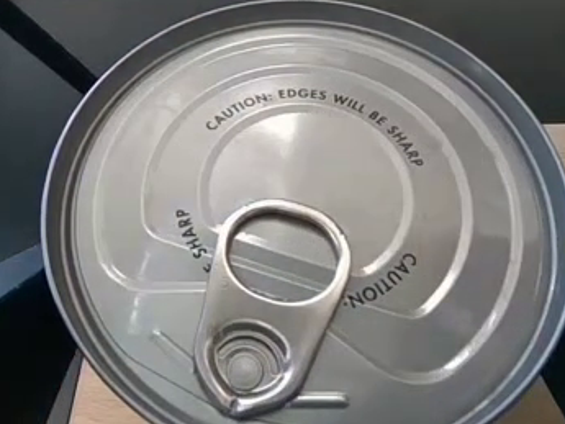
In image space, the end effector points at the silver-topped tin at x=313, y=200 after moving up.
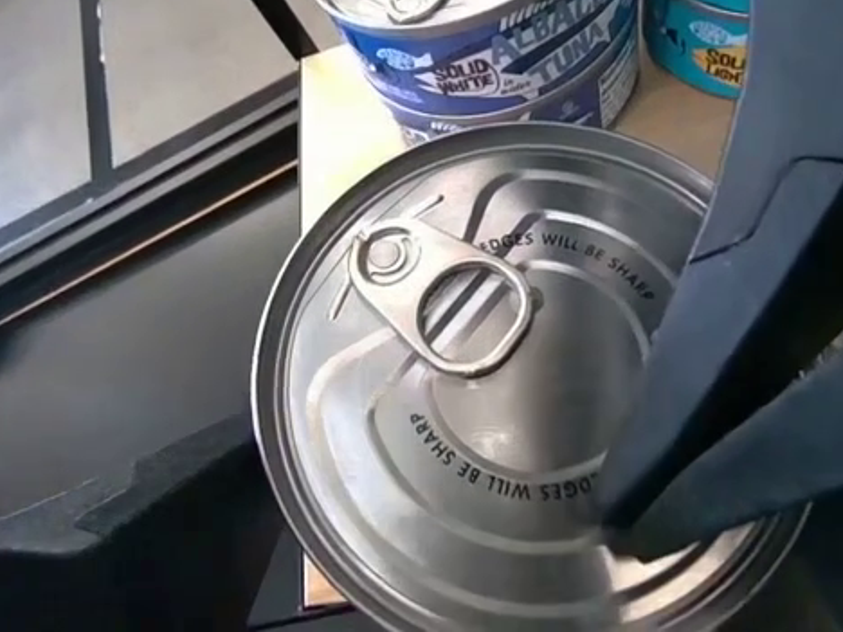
In image space, the end effector points at the blue-labelled tin at x=490, y=36 after moving up.
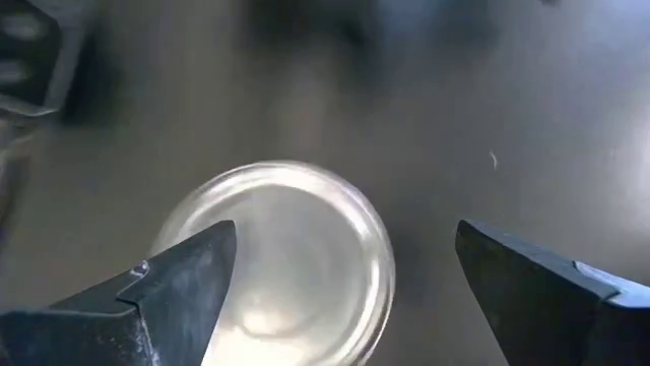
In image space, the end effector points at the green-sided can at x=277, y=263 after moving down.
